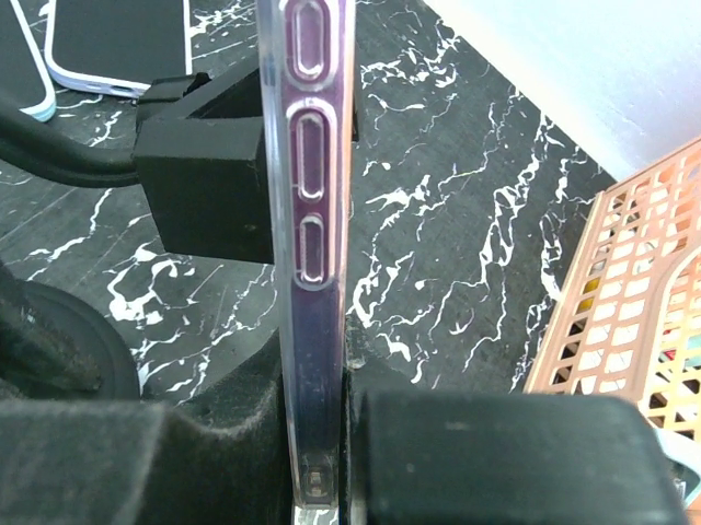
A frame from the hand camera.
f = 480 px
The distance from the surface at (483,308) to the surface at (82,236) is 24.9 cm.
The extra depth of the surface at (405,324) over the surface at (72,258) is 6.8 cm.
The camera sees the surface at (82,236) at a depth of 23.5 cm.
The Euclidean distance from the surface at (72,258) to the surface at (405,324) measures 18.7 cm.
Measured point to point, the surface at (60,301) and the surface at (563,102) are 45.6 cm apart.
